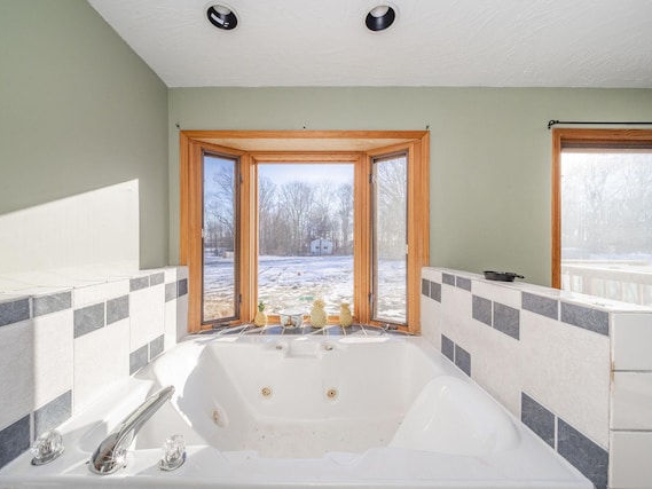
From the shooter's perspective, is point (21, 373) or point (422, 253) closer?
point (21, 373)

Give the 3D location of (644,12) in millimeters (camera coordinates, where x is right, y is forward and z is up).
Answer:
(1316, 1187, 965)

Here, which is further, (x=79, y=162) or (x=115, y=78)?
(x=115, y=78)

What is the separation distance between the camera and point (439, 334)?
1.47 m

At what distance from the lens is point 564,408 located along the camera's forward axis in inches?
31.7

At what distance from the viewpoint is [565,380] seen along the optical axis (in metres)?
0.81

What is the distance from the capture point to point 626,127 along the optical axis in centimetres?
173

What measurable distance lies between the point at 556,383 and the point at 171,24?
1.98 m

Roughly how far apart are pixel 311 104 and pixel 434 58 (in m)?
0.70

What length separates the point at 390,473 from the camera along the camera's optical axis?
0.66m

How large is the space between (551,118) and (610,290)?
45.3 inches

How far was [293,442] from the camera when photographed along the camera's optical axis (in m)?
1.33

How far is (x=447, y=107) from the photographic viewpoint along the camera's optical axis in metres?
1.67

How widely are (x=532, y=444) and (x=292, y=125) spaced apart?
1736 mm

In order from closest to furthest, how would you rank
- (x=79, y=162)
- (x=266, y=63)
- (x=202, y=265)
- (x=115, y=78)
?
(x=79, y=162) → (x=115, y=78) → (x=266, y=63) → (x=202, y=265)

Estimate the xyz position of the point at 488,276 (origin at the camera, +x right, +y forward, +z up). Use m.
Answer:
(0.69, 1.19, -0.14)

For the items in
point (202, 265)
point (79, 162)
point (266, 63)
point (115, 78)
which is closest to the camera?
point (79, 162)

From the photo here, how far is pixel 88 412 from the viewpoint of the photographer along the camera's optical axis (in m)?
0.85

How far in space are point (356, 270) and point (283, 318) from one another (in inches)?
23.4

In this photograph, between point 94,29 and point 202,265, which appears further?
point 202,265

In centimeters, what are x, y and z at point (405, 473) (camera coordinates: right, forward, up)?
(19, 66, -56)

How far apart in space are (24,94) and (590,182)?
2782 mm

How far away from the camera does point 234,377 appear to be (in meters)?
1.44
